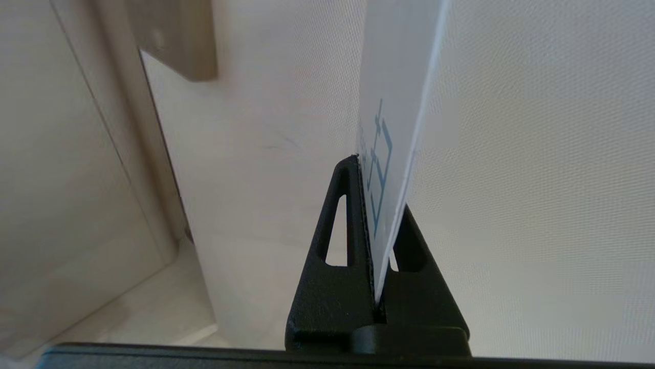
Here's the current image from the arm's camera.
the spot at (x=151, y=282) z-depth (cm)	97.8
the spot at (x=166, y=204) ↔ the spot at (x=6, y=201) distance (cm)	32.9
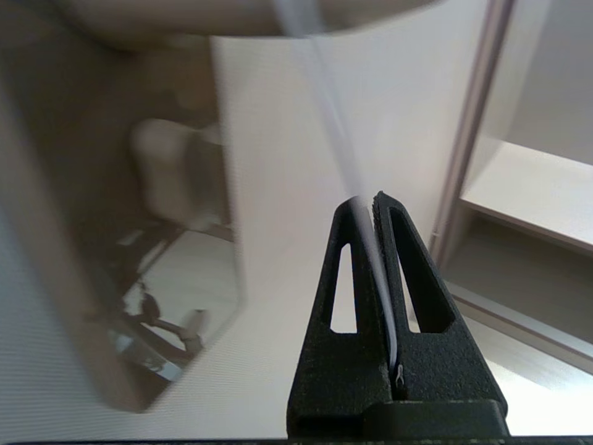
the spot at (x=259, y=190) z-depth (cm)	27.0
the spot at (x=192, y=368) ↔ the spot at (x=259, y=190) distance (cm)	12.5
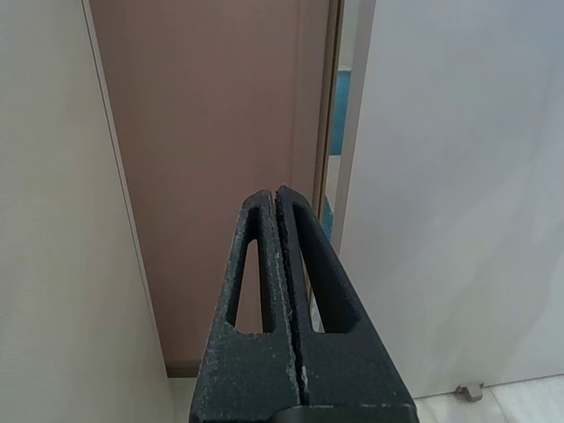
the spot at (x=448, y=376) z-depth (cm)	85.6
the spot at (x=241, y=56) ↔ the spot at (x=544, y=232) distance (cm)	50.8
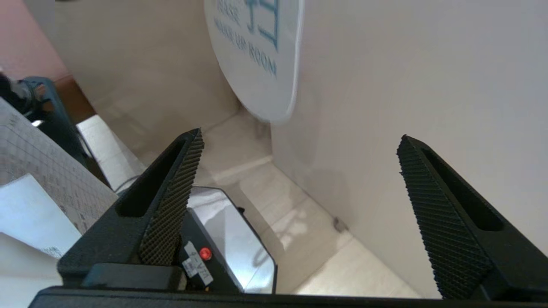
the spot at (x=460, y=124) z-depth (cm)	31.2
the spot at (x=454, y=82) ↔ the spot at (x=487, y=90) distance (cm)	3.2
